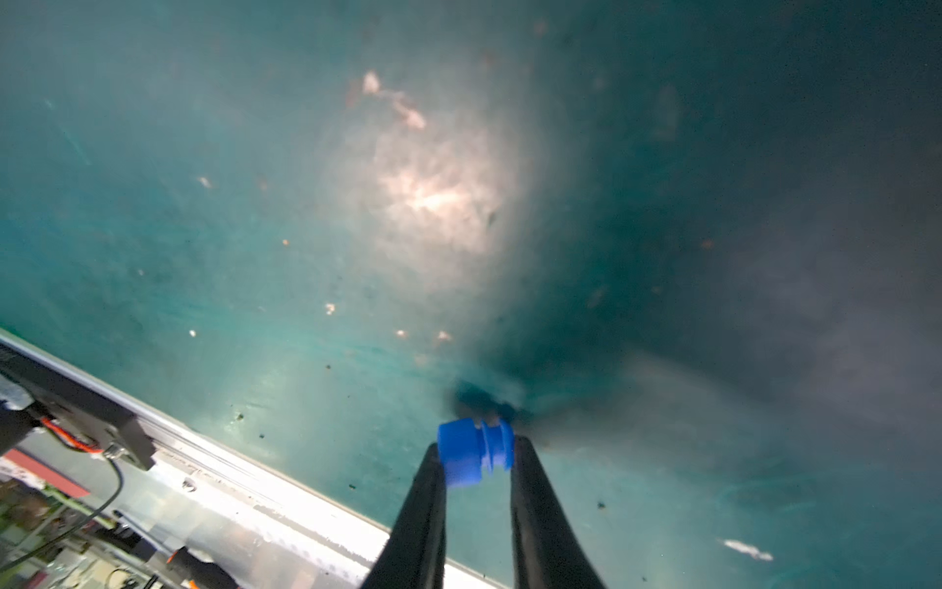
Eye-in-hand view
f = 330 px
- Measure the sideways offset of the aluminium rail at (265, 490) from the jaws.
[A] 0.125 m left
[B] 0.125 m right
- [A]
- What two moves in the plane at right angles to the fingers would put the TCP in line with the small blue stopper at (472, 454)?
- 0.000 m left; 0.012 m up.
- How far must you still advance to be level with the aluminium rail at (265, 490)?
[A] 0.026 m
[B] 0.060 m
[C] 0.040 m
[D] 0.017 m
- [B]
